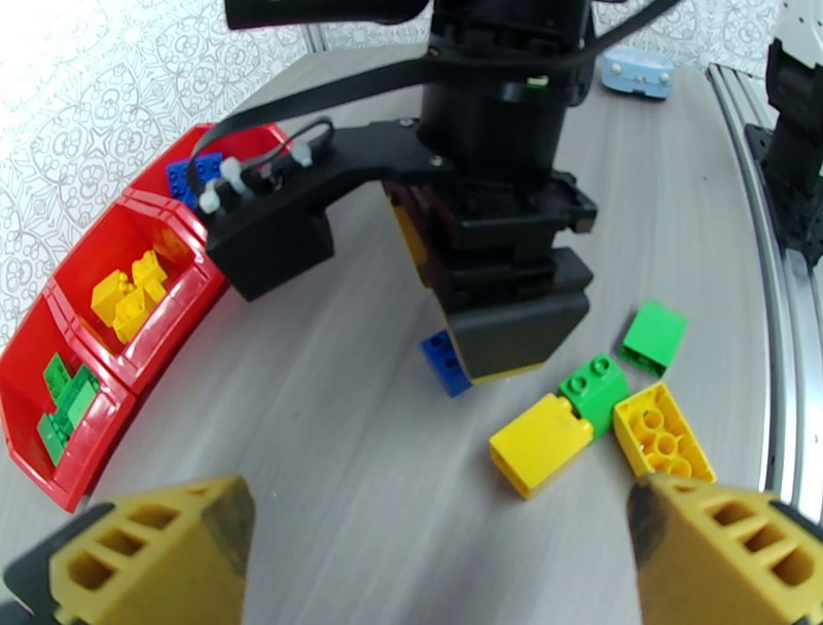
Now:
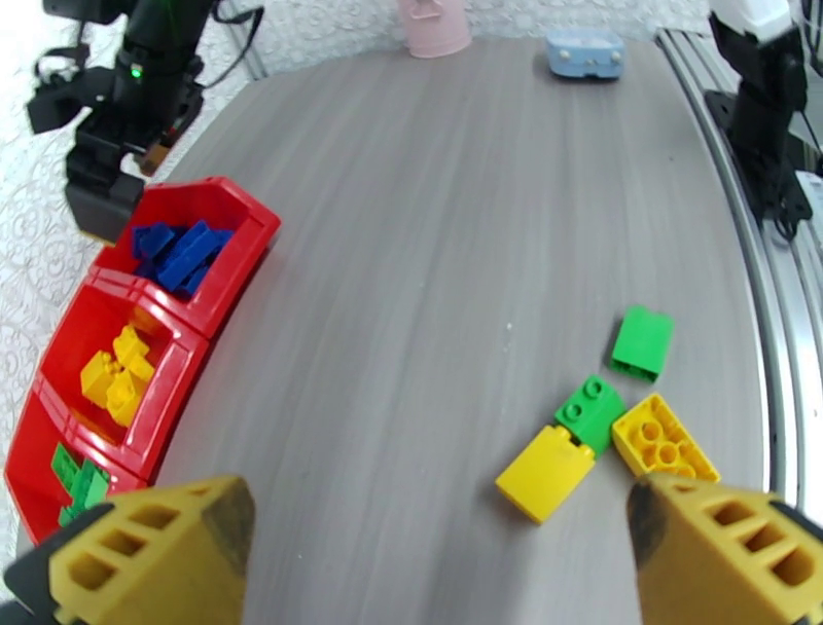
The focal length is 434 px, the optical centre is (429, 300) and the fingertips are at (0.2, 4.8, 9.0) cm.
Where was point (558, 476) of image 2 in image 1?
[554, 444]
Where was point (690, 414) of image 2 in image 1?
[693, 414]
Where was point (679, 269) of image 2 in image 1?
[699, 278]
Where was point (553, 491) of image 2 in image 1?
[547, 458]
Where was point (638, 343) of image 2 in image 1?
[650, 336]
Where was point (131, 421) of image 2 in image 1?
[134, 336]
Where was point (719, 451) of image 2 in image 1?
[718, 453]
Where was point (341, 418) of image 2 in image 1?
[343, 365]
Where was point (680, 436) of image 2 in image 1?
[681, 430]
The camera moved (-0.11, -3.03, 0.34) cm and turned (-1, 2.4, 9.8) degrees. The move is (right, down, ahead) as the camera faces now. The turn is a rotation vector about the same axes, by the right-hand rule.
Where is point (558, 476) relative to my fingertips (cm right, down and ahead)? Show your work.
In image 1: (554, 444)
Lens distortion: too large to triangulate
Estimated depth ≈ 18.4 cm
Right of the camera ≈ 6.0 cm
Down from the camera ≈ 8.3 cm
From the fingertips = (right, down, depth) - fingertips = (6.0, 8.3, 18.4) - (0.2, 4.8, 9.0) = (5.8, 3.5, 9.4) cm
Between the fingers? no
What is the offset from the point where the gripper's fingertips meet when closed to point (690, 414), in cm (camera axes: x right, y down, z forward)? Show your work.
In image 1: (693, 414)
Lens distortion: too large to triangulate
Estimated depth ≈ 20.8 cm
Right of the camera ≈ 15.1 cm
Down from the camera ≈ 6.6 cm
From the fingertips = (right, down, depth) - fingertips = (15.1, 6.6, 20.8) - (0.2, 4.8, 9.0) = (14.9, 1.8, 11.8) cm
Between the fingers? no
